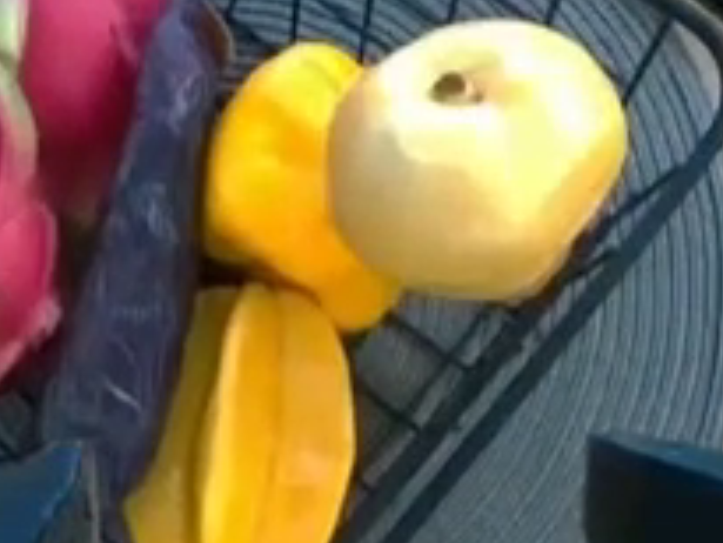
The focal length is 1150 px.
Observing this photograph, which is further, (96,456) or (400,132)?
(96,456)

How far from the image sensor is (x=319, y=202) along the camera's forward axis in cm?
33.6

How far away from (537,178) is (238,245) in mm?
100

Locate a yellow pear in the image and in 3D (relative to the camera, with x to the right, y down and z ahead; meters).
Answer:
(474, 156), at (0.026, -0.027, 0.277)

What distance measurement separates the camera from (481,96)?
0.930ft

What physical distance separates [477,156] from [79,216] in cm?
13.5

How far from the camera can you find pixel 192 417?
0.336m

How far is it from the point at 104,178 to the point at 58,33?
46 mm

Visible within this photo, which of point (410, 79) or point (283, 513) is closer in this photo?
point (410, 79)

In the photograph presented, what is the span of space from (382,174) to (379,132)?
0.036 ft

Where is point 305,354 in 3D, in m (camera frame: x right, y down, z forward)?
(-0.018, 0.025, 0.346)

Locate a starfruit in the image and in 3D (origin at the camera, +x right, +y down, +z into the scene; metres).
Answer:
[259, 463], at (-0.030, 0.056, 0.329)

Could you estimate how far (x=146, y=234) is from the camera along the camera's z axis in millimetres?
318

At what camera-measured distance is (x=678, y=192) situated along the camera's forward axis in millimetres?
274

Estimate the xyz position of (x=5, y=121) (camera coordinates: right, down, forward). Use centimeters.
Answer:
(-9.4, -4.0, 29.2)

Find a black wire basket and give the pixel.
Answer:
(647, 181)

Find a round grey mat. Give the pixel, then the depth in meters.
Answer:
(534, 541), 0.380 meters

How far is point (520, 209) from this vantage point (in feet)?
0.911

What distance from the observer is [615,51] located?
1.370ft

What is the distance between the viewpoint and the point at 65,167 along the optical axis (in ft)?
1.125

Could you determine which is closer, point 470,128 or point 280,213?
point 470,128
